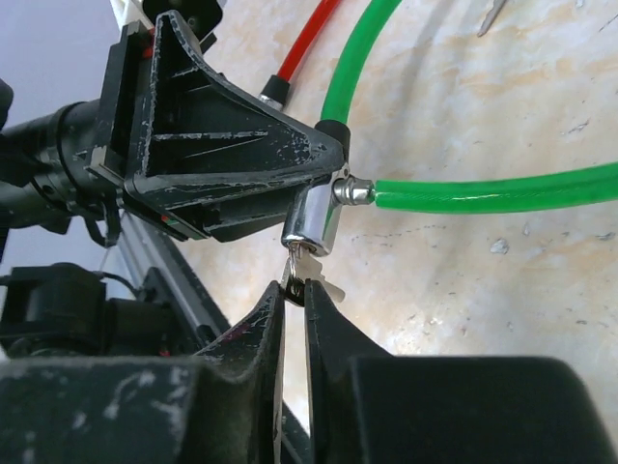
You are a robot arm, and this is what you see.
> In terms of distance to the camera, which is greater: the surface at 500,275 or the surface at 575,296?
surface at 500,275
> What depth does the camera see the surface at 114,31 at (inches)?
21
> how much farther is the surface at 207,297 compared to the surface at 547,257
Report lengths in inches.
9
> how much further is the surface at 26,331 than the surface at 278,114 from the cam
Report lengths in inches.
5
